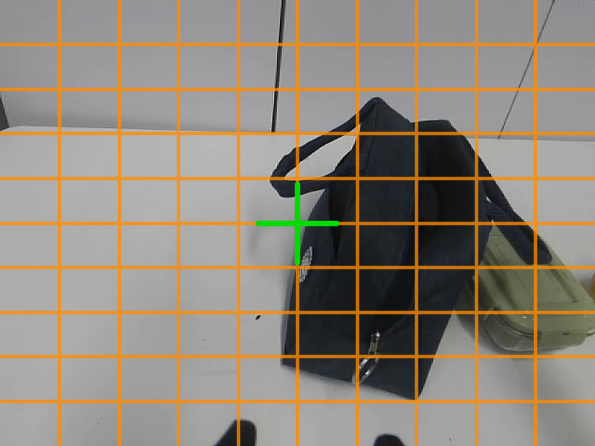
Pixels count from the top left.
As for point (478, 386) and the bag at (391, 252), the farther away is point (478, 386).
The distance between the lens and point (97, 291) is 47 centimetres.
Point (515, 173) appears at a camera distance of 73 centimetres.
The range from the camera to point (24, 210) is 55 centimetres.
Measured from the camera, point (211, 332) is 44 centimetres away.
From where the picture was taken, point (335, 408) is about 40 centimetres away.
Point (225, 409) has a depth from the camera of 39 centimetres.
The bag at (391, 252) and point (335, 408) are 16 centimetres apart.
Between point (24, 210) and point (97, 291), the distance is 17 centimetres.
